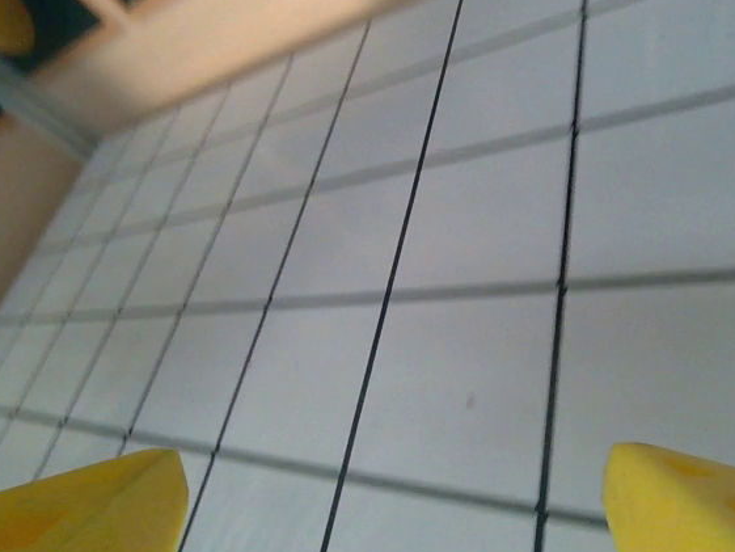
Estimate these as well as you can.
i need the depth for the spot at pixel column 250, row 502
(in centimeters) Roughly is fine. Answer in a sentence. That's 28 cm.
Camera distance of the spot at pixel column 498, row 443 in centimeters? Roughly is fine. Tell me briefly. Close to 22 cm.
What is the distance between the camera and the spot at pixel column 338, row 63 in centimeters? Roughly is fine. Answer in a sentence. The camera is 48 cm from the spot at pixel column 338, row 63.
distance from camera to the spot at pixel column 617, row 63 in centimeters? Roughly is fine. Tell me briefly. 29 cm, roughly.
